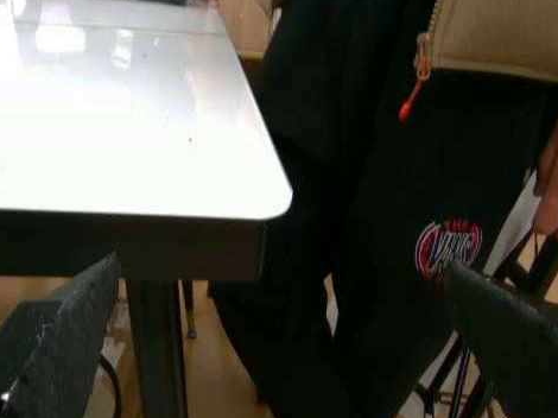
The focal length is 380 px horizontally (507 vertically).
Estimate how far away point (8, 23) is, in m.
0.463
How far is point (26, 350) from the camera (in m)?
0.076
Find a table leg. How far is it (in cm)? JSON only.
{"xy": [153, 302], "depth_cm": 29.6}
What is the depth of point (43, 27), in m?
0.465
